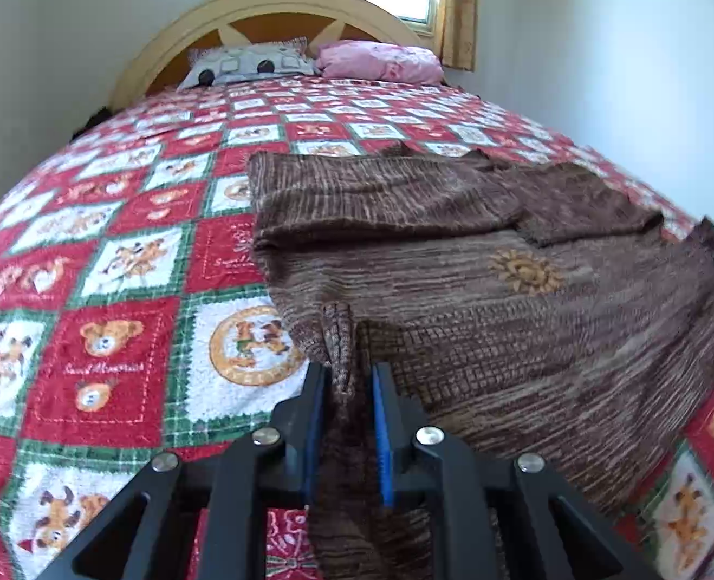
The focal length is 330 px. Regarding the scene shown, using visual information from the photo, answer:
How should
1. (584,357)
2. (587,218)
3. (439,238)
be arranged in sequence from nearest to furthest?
(584,357) < (439,238) < (587,218)

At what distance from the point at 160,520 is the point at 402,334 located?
12.8 cm

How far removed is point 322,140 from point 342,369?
1.235 ft

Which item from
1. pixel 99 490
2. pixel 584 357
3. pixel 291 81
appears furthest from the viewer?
pixel 291 81

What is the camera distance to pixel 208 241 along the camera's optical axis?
0.735ft

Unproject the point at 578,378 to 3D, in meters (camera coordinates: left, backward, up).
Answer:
(-0.116, -0.141, -0.046)

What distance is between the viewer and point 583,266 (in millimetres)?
217

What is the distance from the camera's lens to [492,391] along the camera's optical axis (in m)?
0.13

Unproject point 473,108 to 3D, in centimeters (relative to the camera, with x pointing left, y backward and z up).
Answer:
(-36.8, -87.5, 56.5)

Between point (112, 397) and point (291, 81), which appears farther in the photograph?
point (291, 81)

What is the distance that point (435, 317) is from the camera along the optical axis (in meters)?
0.17

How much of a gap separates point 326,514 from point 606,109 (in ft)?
6.68

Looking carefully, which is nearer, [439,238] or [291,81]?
[439,238]

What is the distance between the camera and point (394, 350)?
0.480ft

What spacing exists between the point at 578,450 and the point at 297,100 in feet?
2.81

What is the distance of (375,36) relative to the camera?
55.71 inches

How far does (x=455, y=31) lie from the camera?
1.45 metres

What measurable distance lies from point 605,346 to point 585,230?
14.1 centimetres

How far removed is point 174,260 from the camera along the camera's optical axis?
20.4 centimetres

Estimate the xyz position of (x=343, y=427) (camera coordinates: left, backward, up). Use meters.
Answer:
(0.005, -0.108, -0.047)

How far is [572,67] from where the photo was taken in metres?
1.29

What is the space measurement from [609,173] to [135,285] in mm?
842

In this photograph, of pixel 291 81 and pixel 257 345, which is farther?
pixel 291 81
